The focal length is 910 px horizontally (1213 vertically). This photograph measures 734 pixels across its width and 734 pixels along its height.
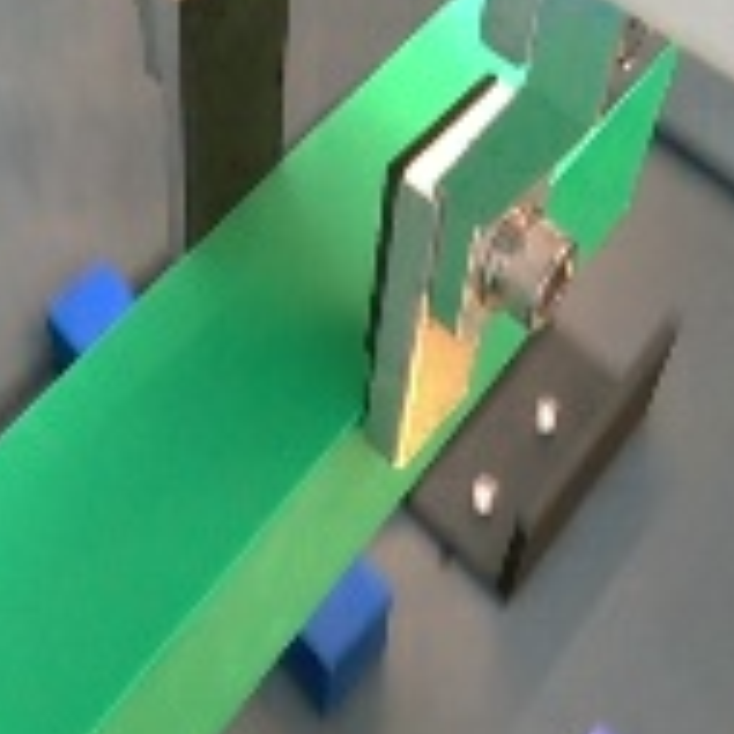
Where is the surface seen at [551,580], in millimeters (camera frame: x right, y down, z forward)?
(84, 74, 422)

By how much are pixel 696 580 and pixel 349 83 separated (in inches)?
11.73

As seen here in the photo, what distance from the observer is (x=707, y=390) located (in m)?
0.488

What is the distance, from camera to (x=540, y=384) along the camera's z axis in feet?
1.554

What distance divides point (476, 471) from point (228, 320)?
0.297m

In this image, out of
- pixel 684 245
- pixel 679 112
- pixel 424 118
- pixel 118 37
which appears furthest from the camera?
pixel 679 112

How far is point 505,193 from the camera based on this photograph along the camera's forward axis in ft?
0.404

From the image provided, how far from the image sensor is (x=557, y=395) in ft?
1.541

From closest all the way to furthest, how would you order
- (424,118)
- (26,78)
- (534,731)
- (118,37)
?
(424,118), (534,731), (26,78), (118,37)

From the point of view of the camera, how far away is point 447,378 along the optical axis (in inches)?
6.01

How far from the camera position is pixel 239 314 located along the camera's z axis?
160 millimetres

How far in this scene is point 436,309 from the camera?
0.434 feet

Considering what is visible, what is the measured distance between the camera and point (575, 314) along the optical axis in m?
0.508

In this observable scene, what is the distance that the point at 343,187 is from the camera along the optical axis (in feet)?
0.584

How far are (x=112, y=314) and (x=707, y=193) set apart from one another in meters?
0.352

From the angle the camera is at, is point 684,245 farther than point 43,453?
Yes

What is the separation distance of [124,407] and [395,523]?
0.958ft

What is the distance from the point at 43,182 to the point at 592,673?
0.320m

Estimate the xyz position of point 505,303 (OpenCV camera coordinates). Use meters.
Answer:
(0.019, -0.006, 0.128)

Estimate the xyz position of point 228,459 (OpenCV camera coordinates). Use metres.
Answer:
(-0.022, 0.011, 0.144)

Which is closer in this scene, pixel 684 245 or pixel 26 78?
pixel 26 78

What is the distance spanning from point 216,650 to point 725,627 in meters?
0.332

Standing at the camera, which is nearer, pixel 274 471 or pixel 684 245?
pixel 274 471
